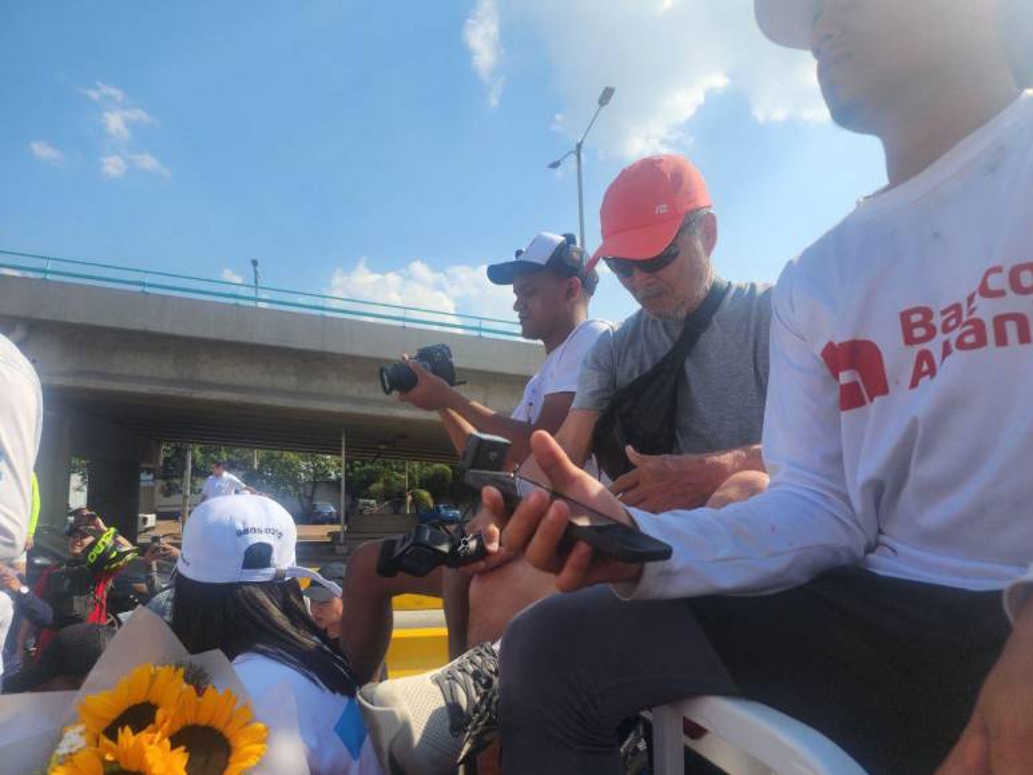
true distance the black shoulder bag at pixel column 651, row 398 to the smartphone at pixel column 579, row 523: 0.595 m
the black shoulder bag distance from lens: 1.315 m
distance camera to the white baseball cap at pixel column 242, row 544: 1.193 m
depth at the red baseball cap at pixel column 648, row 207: 1.340 m
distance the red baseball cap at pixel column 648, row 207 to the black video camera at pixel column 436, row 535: 0.659 m
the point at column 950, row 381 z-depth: 0.768 m
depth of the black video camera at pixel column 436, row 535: 0.916 m
